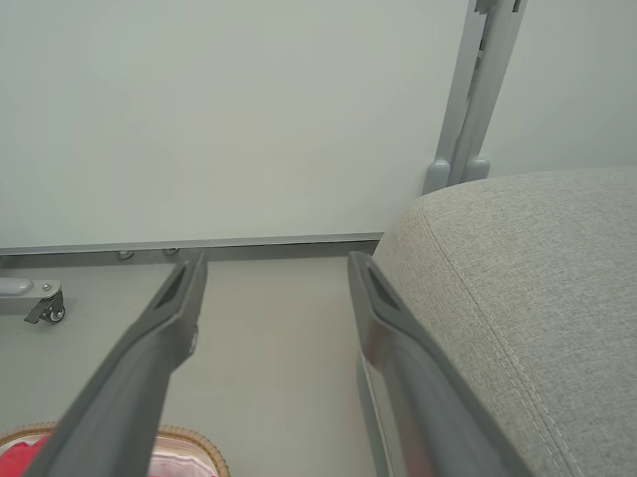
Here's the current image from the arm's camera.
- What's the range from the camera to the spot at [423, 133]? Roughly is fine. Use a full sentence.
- Relative to the camera, the spot at [423, 133] sits at a depth of 63 centimeters.
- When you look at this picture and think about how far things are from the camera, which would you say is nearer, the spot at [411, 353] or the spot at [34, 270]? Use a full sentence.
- The spot at [411, 353] and the spot at [34, 270] differ in depth, and the closer of them is the spot at [411, 353].
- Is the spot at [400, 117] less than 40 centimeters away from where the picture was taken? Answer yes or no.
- no
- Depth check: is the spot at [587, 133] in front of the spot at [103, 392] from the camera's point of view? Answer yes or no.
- no
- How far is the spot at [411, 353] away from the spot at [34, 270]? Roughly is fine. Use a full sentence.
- The segment joining the spot at [411, 353] and the spot at [34, 270] has a length of 96 centimeters.
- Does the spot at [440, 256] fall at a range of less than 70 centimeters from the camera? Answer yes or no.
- yes
